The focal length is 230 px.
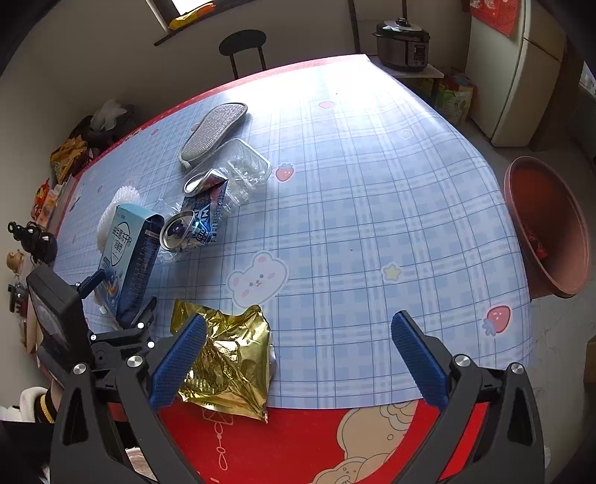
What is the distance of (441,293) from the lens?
180mm

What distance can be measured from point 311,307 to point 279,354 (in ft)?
0.182

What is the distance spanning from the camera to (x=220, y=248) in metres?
0.263

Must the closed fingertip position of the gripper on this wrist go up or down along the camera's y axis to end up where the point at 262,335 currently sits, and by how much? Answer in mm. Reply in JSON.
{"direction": "down", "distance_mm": 43}

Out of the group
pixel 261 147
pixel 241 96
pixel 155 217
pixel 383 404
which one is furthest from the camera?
pixel 241 96

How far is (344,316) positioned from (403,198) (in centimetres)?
14.1

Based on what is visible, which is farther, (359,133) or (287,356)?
(359,133)

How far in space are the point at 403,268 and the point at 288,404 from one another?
0.559 ft

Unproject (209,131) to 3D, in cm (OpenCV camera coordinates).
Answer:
(-15.1, -20.2, 34.1)

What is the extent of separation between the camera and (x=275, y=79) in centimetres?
40.4

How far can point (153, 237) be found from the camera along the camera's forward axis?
0.234 m

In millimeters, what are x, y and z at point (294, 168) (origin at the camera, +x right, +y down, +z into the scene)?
(-3, -102, 283)

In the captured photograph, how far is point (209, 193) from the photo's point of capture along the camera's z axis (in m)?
0.265

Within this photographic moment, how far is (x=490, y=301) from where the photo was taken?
0.480 ft

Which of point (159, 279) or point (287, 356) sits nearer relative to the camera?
point (287, 356)

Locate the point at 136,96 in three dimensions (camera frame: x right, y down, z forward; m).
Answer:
(-0.970, -0.915, 0.895)

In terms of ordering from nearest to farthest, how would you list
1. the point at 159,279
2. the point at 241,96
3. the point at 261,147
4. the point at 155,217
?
1. the point at 155,217
2. the point at 159,279
3. the point at 261,147
4. the point at 241,96

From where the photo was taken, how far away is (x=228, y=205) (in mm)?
280

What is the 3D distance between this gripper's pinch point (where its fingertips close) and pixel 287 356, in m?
0.096

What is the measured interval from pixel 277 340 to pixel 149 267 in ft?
0.576

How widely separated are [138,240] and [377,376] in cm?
28.8

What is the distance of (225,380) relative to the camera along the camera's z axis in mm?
181

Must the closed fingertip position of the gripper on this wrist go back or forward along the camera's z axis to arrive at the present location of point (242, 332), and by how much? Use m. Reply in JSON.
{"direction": "forward", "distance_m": 0.068}

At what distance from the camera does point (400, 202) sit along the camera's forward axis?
0.229m

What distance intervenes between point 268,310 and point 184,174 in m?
0.272

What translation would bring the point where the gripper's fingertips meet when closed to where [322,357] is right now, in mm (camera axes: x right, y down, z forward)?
(22, 64, 63)

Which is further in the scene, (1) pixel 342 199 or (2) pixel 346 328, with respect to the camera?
(1) pixel 342 199
